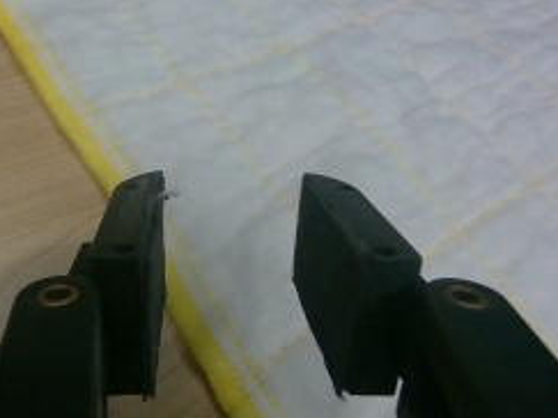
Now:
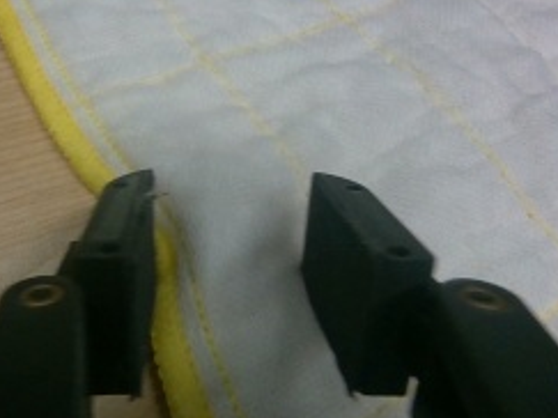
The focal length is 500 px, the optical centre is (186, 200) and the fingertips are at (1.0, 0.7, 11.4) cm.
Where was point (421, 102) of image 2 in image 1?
[339, 111]
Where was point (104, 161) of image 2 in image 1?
[110, 160]
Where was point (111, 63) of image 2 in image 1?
[109, 82]
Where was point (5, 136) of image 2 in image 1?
[33, 140]
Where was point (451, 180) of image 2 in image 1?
[362, 165]
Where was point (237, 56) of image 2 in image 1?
[204, 77]
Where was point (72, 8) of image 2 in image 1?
[74, 38]
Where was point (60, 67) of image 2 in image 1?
[70, 85]
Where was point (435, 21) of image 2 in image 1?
[347, 52]
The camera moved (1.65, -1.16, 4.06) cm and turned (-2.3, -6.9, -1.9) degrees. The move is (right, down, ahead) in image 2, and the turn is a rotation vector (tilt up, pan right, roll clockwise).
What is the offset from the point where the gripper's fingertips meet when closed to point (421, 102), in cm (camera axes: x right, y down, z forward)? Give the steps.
Same point in image 1: (339, 111)
Lens distortion: small
Without the rotation = (339, 111) rotated by (2.3, 6.9, 1.9) degrees = (413, 92)
Disparity in y = 92 - 102 = -10 px
Pixels from centre = 92 - 200 = -108 px
Depth = (focal length * move down - pixels from centre * move ahead) / disparity = (500 * (-1.16) - (-108) * 4.06) / (-10) = (-580 - (-438.48)) / (-10) = -141.52 / (-10) = 14.2 cm
Right of the camera = (x - centre x) * depth / focal length = (421 - 186) * 14.2 / 500 = 6.7 cm
Down from the camera = (y - centre y) * depth / focal length = (102 - 200) * 14.2 / 500 = -2.8 cm
Offset = (right, down, depth) - fingertips = (6.7, -2.8, 14.2) - (1.0, 0.7, 11.4) = (5.7, -3.5, 2.8) cm
Would closing now pinch that exact spot? no
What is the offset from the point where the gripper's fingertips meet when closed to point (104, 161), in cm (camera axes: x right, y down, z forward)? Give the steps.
Same point in image 1: (110, 160)
Lens distortion: small
Without the rotation = (110, 160) rotated by (2.3, 6.9, 1.9) degrees = (172, 139)
Disparity in x = 172 - 104 = 68 px
Pixels from centre = 172 - 186 = -14 px
Depth = (focal length * move right - pixels from centre * move ahead) / disparity = (500 * 1.65 - (-14) * 4.06) / 68 = (825 - (-56.84)) / 68 = 881.84 / 68 = 13.0 cm
Right of the camera = (x - centre x) * depth / focal length = (104 - 186) * 13.0 / 500 = -2.1 cm
Down from the camera = (y - centre y) * depth / focal length = (161 - 200) * 13.0 / 500 = -1.0 cm
Offset = (right, down, depth) - fingertips = (-2.1, -1.0, 13.0) - (1.0, 0.7, 11.4) = (-3.1, -1.7, 1.6) cm
Would closing now pinch that exact spot? no
